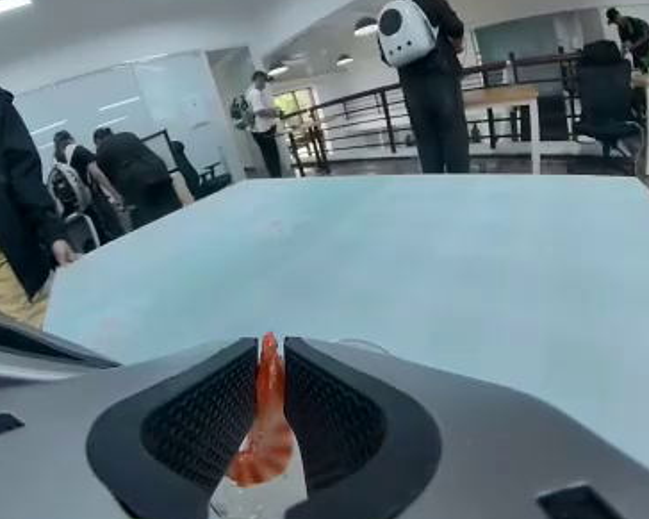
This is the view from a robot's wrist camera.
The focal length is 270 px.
please estimate depth for the surface at (525, 175)
In cm, please. Number only.
Answer: 44.4
From the camera's point of view, is the surface at (380, 273) more than 20 centimeters away? Reply YES or NO.
Answer: YES
Compute the depth of the surface at (198, 216) in camera coordinates. In cm, please. Number only.
Answer: 73.4
Does the camera see the surface at (350, 284) at a greater distance than the surface at (88, 138)? Reply YES or NO.
Answer: NO
Give the depth of the surface at (152, 45) relative to the camera. In cm, please. Number only.
Answer: 224.8
